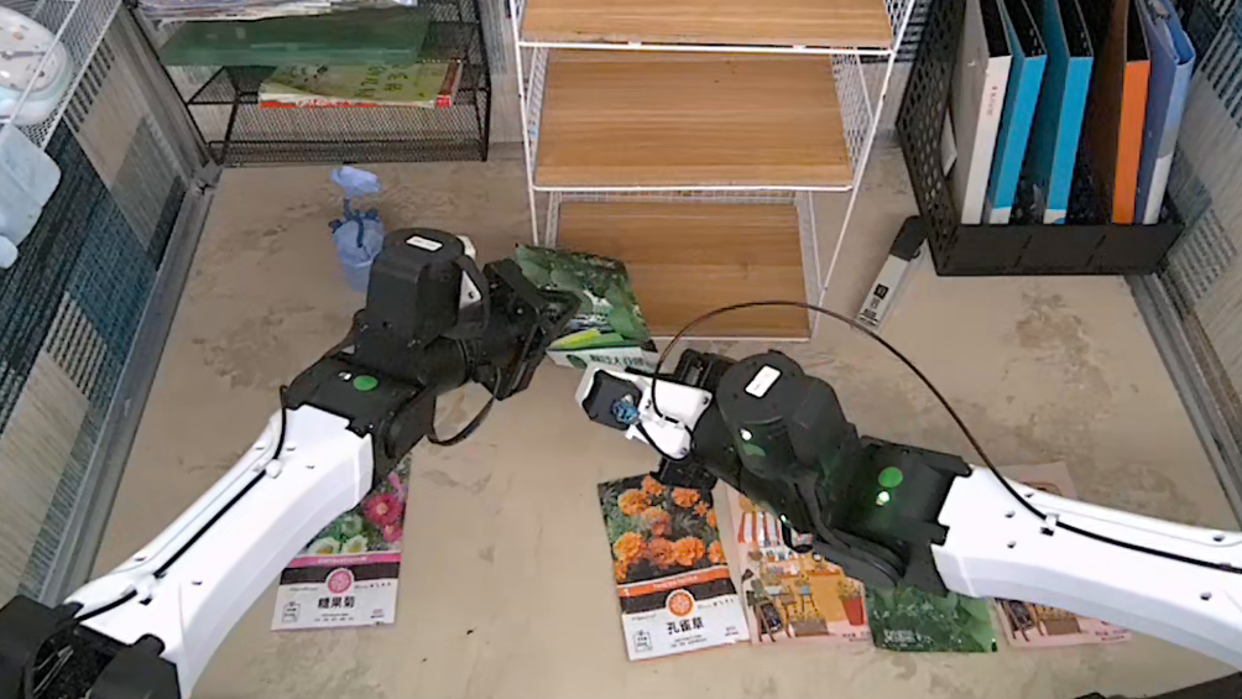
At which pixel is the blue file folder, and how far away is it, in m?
(1168, 55), 0.886 m
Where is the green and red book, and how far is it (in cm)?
(433, 87), 102.9 cm
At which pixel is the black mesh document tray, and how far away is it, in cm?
(243, 132), 122.2 cm
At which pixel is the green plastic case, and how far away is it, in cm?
(400, 40), 101.5 cm
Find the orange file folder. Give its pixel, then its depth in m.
(1130, 156), 0.975 m
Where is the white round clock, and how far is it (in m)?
(1, 63), 0.763 m
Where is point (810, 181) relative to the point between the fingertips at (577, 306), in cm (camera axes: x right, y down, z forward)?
21.2, -11.2, 2.9
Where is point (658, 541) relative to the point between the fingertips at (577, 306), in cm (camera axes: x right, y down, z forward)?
7.5, 23.0, 7.4
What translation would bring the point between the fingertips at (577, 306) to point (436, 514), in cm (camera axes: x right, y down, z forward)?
-14.3, 21.3, 10.3
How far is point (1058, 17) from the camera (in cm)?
91.9
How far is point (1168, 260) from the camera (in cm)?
109.6
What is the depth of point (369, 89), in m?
1.012
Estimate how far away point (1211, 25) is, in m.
1.032
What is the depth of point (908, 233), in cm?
107.4
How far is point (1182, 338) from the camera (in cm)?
110.0
